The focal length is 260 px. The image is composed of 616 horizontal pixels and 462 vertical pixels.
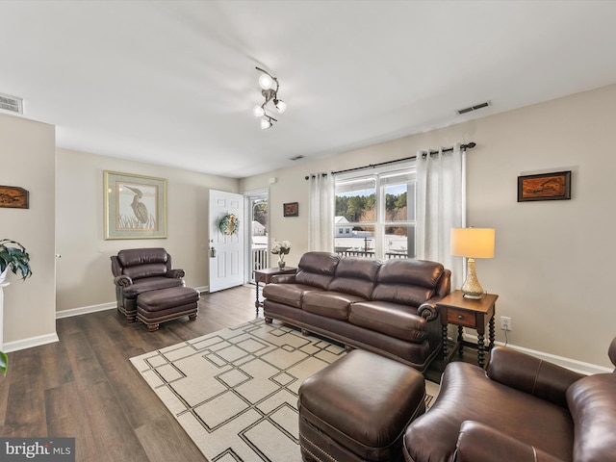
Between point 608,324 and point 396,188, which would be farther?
point 396,188

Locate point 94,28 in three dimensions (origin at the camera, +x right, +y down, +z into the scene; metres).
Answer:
(-1.37, -1.30, 1.64)

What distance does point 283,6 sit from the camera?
1.48 m

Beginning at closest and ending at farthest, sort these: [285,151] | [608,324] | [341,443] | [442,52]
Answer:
1. [341,443]
2. [442,52]
3. [608,324]
4. [285,151]

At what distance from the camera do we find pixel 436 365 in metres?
2.57

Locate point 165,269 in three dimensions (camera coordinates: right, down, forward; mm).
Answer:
(-2493, 663, 4461)

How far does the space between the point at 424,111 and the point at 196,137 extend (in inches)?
115

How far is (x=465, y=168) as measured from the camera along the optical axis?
9.95ft

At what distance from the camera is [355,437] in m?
1.23

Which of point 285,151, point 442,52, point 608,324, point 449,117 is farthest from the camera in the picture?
point 285,151

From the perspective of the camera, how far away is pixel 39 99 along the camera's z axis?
8.24ft

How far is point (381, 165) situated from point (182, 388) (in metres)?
3.52

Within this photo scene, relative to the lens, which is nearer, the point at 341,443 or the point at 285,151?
the point at 341,443

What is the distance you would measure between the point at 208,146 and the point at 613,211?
469cm

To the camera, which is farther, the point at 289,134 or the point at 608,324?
the point at 289,134

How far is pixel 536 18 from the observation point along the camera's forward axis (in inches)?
61.4

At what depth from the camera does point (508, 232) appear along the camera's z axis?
9.05 ft

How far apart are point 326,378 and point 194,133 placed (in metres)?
3.30

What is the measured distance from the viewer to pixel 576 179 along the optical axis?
242cm

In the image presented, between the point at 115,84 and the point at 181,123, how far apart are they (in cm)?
85

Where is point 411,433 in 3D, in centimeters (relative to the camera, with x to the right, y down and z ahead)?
(44, 85, 108)

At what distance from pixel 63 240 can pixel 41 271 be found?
3.95 feet

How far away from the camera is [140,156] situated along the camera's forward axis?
441 centimetres
